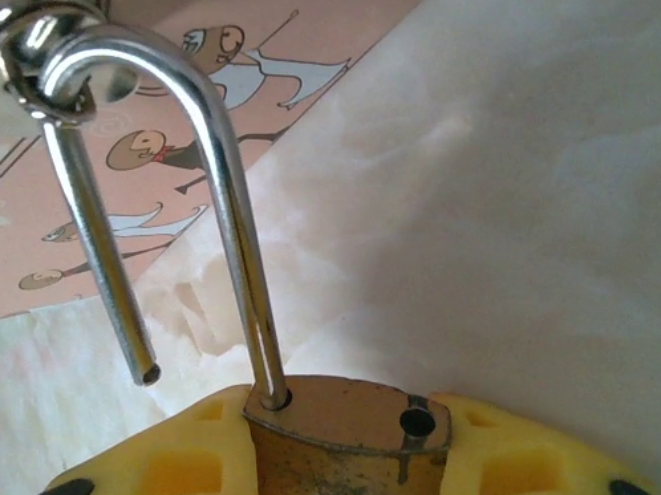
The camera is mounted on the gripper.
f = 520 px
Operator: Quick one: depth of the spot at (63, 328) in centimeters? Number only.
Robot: 21.4
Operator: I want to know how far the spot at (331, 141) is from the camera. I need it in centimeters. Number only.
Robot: 10.5
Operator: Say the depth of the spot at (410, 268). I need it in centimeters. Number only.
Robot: 9.7
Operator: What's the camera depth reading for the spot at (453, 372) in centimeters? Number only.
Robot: 9.4
